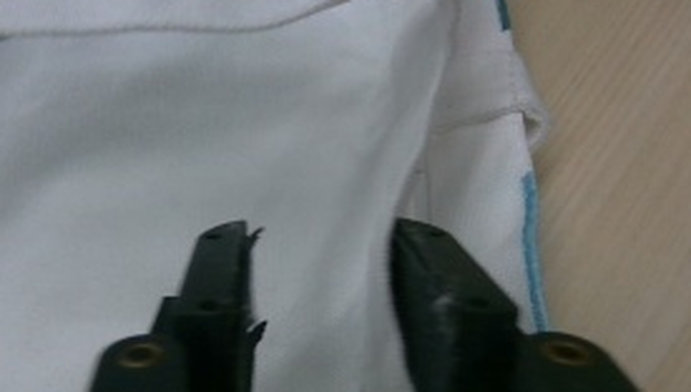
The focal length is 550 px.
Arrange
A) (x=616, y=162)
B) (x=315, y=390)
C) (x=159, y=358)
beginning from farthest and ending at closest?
(x=616, y=162) → (x=315, y=390) → (x=159, y=358)

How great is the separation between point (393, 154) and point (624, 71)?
76 mm

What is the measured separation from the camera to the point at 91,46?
0.564 ft

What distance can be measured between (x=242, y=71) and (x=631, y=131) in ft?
0.358

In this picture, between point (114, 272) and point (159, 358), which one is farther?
point (114, 272)

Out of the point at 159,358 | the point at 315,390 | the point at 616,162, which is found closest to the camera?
the point at 159,358

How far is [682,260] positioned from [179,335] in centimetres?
11.8

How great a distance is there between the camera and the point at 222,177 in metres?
0.159

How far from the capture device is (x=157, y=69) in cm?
16.8

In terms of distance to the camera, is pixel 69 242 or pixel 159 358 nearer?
pixel 159 358

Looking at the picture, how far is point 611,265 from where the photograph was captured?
0.447 feet

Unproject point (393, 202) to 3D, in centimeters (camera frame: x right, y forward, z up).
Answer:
(1.0, 12.2, -0.2)

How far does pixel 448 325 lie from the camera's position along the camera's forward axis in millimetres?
74

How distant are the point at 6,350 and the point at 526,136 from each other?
0.149 meters

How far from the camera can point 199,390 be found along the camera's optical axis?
0.235ft

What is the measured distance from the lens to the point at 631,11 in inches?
6.90

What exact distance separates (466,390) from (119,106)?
13.8 cm

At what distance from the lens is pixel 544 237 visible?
13.4 centimetres

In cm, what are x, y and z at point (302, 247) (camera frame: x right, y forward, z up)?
(-1.1, 13.6, -1.3)

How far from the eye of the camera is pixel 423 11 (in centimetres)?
15.9

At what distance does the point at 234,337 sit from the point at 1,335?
0.108 meters

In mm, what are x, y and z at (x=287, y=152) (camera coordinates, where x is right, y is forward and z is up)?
(-17, 160, 13)
